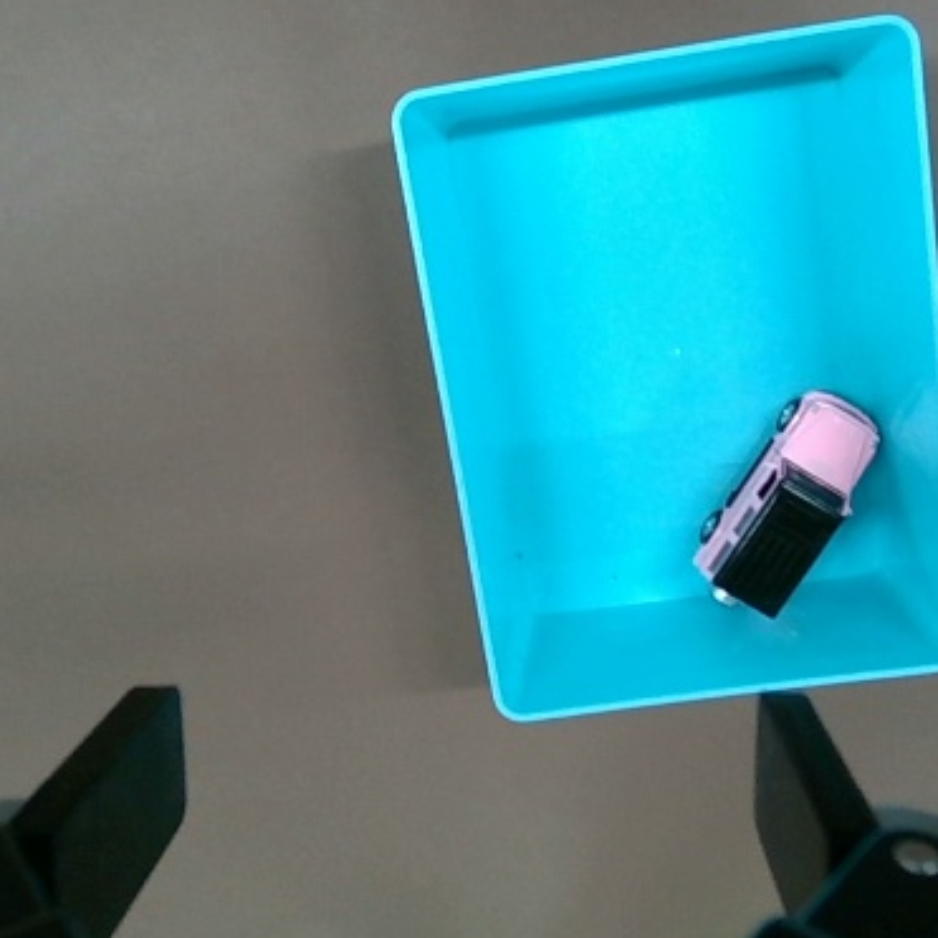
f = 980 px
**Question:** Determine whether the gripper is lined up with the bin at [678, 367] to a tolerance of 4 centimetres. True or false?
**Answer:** False.

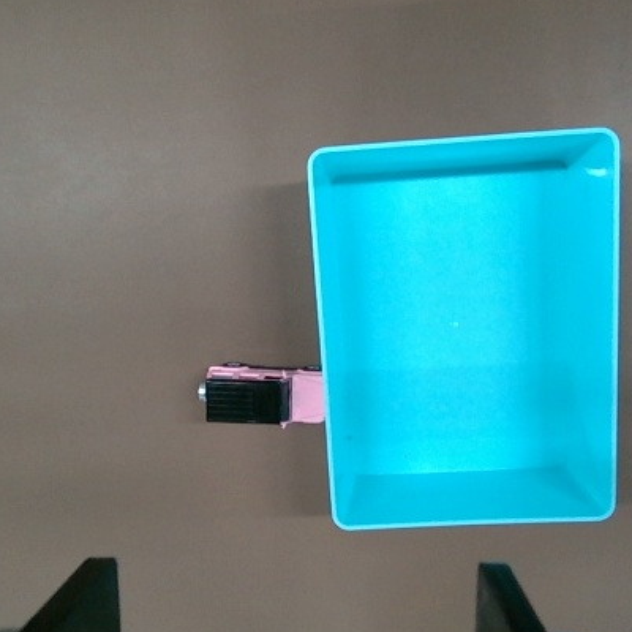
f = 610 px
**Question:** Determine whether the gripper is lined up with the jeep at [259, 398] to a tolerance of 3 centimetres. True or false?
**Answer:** False.

